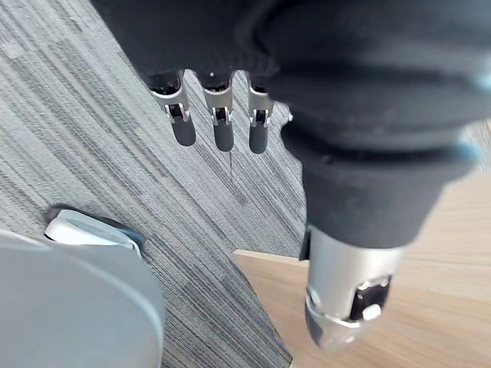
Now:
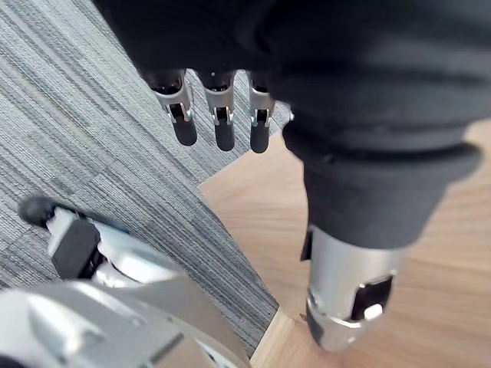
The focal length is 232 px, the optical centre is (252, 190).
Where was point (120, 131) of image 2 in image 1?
[168, 197]
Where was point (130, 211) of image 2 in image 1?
[171, 274]
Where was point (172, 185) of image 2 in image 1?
[208, 246]
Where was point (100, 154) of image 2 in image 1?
[150, 220]
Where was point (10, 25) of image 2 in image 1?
[72, 93]
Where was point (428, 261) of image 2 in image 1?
out of view
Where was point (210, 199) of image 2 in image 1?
[246, 268]
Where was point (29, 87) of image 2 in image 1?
[89, 157]
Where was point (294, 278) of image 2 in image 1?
[323, 356]
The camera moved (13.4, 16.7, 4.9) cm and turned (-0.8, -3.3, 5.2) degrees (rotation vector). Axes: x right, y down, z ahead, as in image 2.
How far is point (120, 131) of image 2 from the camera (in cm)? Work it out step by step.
Match in image 1: (168, 197)
Lens distortion: small
Without the rotation = (168, 197) rotated by (0.8, 3.3, -5.2) degrees = (184, 201)
Disparity in y = 201 - 131 = 70 px
Pixels from centre = 201 - 190 = 11 px
Depth = (focal length × move down - pixels from centre × move ahead) / disparity = (232 × 16.7 - 11 × 4.9) / 70 = (3874.4 - 53.9) / 70 = 3820.5 / 70 = 54.6 cm
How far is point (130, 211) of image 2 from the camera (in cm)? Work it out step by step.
Match in image 1: (171, 274)
Lens distortion: small
Without the rotation = (171, 274) rotated by (0.8, 3.3, -5.2) degrees = (194, 275)
Disparity in x = 194 - 130 = 64 px
Pixels from centre = 194 - 252 = -58 px
Depth = (focal length × move right - pixels from centre × move ahead) / disparity = (232 × 13.4 - (-58) × 4.9) / 64 = (3108.8 - (-284.2)) / 64 = 3393 / 64 = 53.0 cm
